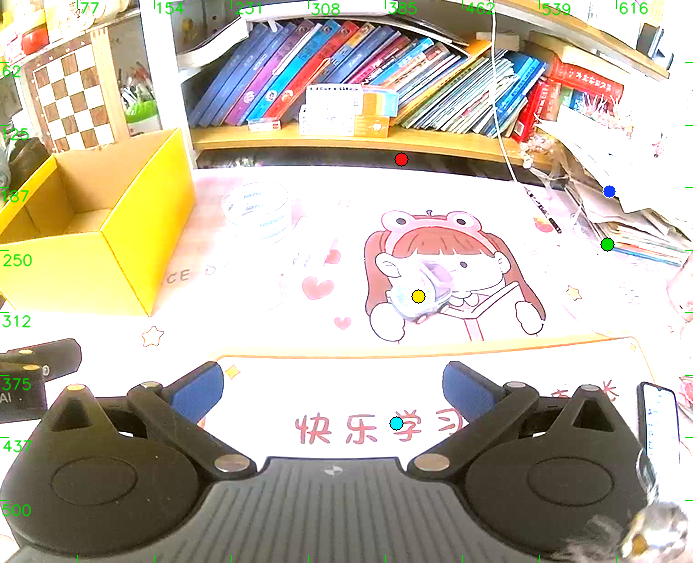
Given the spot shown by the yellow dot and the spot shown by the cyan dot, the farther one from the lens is the spot shown by the yellow dot.
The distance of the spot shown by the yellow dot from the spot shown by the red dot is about 0.467 m.
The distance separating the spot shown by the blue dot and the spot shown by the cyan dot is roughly 0.362 m.
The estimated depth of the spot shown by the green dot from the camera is 0.425 m.
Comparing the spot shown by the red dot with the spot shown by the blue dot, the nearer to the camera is the spot shown by the blue dot.
